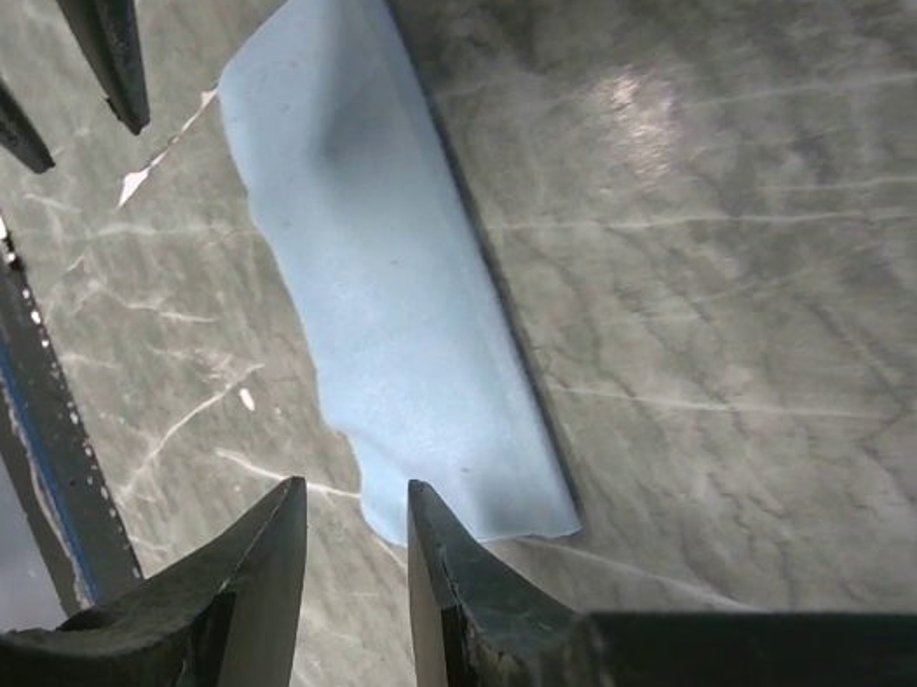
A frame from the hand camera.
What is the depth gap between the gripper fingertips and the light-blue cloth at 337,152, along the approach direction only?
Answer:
approx. 7.7 cm
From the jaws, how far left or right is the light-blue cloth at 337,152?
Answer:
0.5 cm to the left
